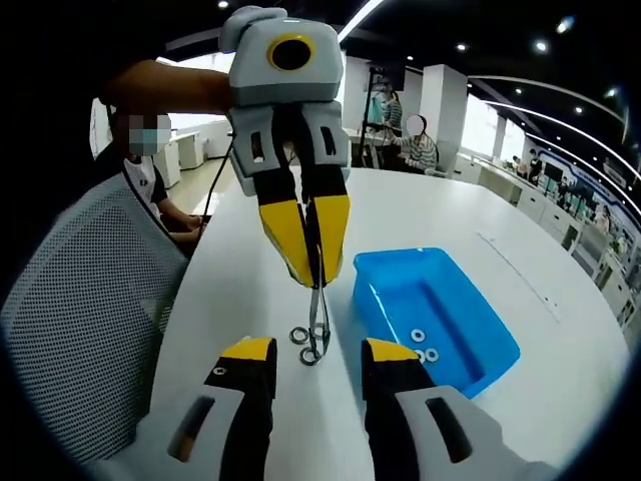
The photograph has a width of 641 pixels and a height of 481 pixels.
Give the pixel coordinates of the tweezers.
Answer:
(318, 322)

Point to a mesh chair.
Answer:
[90, 301]

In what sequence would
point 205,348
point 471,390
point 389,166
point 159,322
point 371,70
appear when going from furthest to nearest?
point 389,166 → point 371,70 → point 159,322 → point 205,348 → point 471,390

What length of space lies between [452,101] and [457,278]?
4.629 metres

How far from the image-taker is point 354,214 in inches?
16.12

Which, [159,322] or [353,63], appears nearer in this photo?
[159,322]

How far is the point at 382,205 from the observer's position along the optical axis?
46.4 cm

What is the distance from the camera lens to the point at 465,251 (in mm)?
336

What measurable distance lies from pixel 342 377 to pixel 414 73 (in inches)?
203.68

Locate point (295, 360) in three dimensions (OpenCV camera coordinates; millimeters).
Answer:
(-23, 102, 167)

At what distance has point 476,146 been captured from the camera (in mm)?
3655

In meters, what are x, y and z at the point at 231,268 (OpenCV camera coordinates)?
(-0.118, 0.030, 0.259)

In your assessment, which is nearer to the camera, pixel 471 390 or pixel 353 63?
pixel 471 390

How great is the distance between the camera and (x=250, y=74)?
9.5 centimetres

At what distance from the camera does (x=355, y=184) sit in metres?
0.571

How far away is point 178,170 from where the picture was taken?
279.0 centimetres

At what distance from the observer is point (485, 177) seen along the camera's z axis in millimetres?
2286

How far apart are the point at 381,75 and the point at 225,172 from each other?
8.796 ft

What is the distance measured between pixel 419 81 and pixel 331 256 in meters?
5.116
